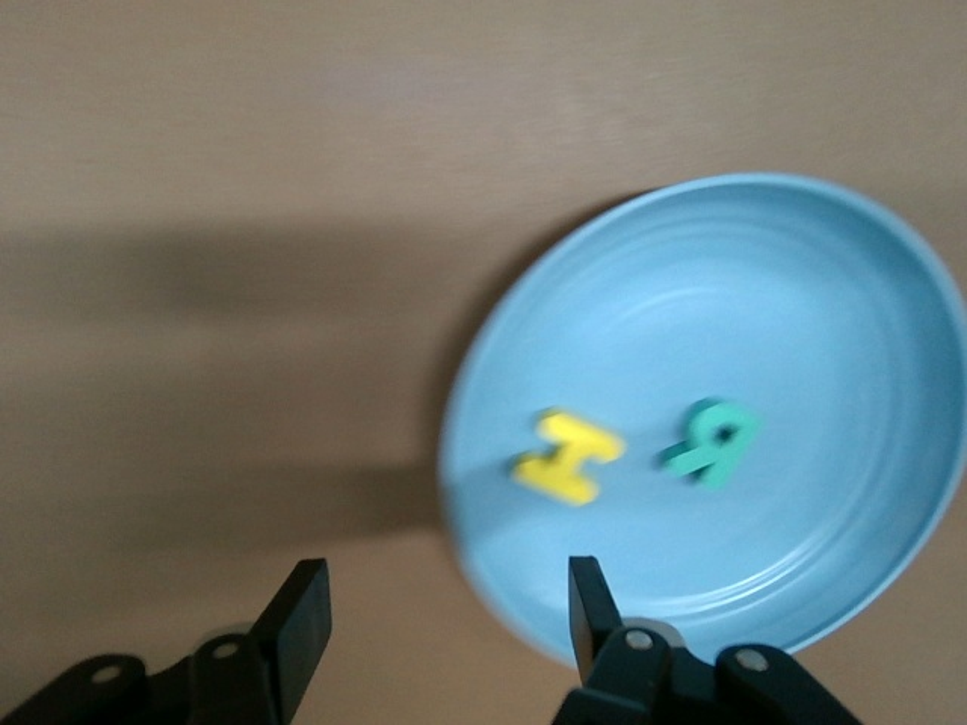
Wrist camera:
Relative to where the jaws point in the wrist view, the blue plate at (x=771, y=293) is 8.0 cm up.
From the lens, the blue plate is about 21.6 cm away.
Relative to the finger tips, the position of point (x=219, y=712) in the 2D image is lower.
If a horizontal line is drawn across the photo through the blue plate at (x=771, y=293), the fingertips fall below it.
